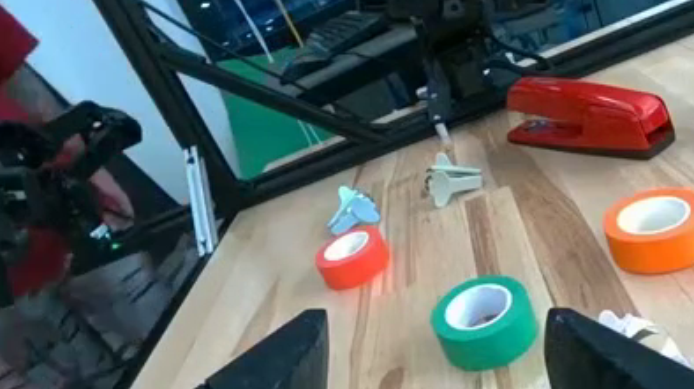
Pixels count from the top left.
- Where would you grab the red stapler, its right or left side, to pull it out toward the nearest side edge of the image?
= right
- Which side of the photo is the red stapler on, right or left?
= right
